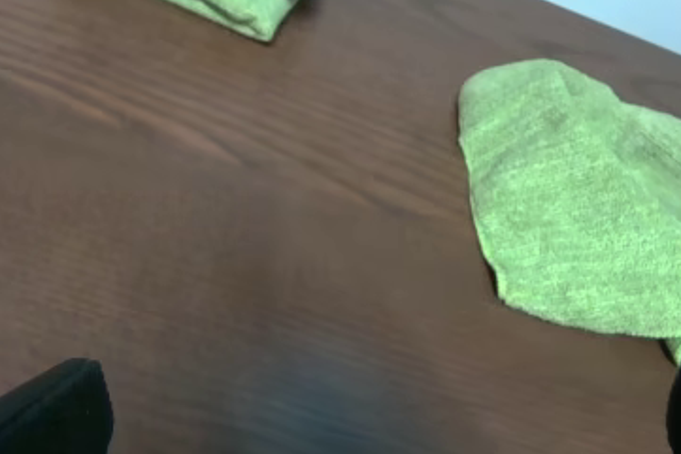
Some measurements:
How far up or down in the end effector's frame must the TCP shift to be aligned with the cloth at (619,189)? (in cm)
Down: 8.2 cm.

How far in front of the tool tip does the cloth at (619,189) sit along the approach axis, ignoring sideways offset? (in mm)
220 mm.

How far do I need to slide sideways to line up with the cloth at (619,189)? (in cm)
Right: 13.0 cm.

